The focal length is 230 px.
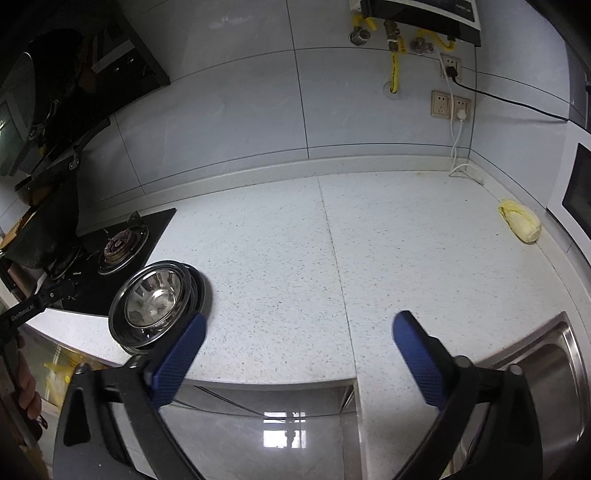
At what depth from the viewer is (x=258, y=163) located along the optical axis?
57.4 cm

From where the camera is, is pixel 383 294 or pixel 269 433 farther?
pixel 269 433

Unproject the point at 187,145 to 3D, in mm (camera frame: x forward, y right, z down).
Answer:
(520, -296, -282)

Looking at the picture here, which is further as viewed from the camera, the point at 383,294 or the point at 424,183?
the point at 424,183

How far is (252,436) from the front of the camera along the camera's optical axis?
684mm

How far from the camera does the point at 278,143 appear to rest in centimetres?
53.9

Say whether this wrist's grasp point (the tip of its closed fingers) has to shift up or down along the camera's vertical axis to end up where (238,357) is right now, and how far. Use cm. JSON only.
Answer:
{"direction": "down", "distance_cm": 9.9}

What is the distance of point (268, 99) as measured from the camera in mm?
457

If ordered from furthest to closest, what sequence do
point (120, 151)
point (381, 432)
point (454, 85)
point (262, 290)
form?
1. point (120, 151)
2. point (454, 85)
3. point (262, 290)
4. point (381, 432)

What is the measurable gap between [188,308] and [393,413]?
0.29 m

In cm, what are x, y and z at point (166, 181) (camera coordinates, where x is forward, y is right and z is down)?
(58.4, -39.5, -20.7)

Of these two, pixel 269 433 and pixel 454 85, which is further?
pixel 269 433

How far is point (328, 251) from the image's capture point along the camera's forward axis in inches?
14.84

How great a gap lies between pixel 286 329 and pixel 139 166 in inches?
25.37

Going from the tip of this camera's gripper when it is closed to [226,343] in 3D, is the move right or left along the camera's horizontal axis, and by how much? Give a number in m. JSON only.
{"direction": "left", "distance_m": 0.093}

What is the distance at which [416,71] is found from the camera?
382mm

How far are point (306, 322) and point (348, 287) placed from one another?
8.0 cm

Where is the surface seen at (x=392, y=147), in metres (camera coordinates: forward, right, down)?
(0.540, 0.264, -0.282)

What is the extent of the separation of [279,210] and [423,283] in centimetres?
32.7

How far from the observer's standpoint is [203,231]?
18.63 inches

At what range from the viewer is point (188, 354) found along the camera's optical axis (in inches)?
3.49

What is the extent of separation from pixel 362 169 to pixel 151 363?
2.035 feet

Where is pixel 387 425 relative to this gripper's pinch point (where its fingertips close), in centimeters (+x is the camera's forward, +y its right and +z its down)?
(4.2, 9.4, 14.8)

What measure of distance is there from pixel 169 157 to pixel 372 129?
56.2cm

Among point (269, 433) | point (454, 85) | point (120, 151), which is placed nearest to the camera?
point (454, 85)

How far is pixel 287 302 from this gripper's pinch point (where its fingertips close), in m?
0.19

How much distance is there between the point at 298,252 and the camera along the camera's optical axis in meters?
0.38
